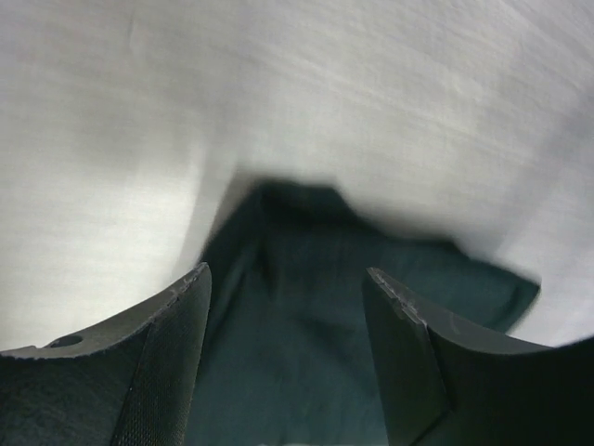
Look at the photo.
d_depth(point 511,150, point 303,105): 7.9 centimeters.
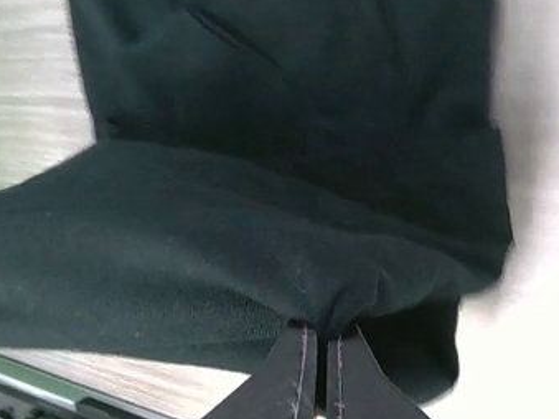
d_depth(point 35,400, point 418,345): 31.0 centimeters.
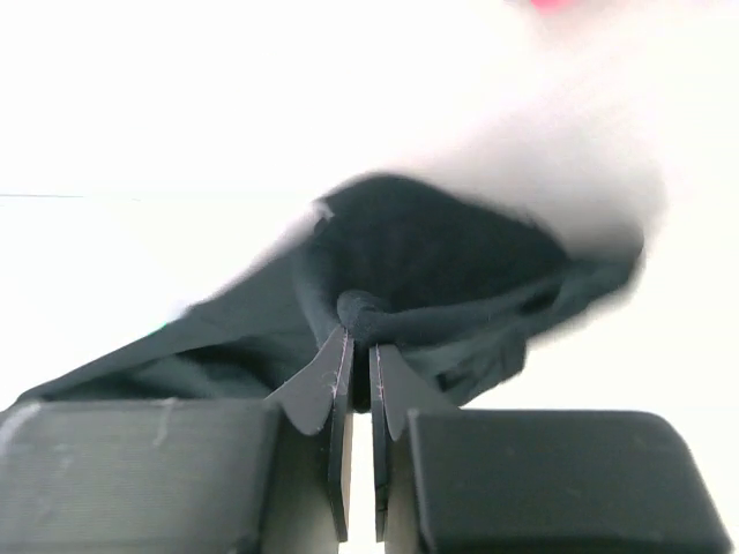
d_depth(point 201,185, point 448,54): 33.5 centimeters.
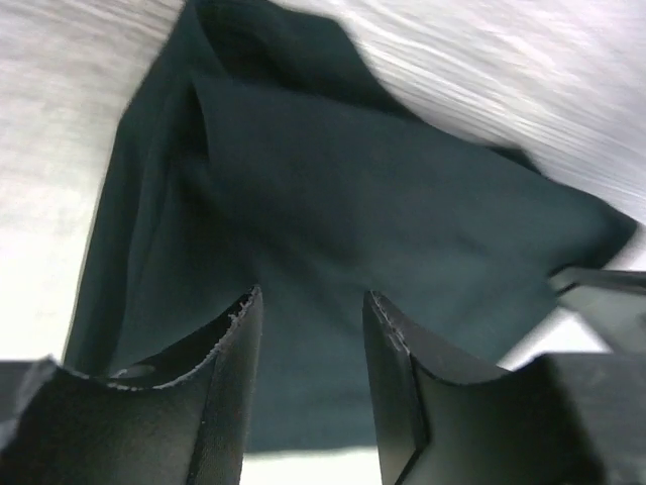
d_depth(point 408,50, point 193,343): 6.8 centimeters.
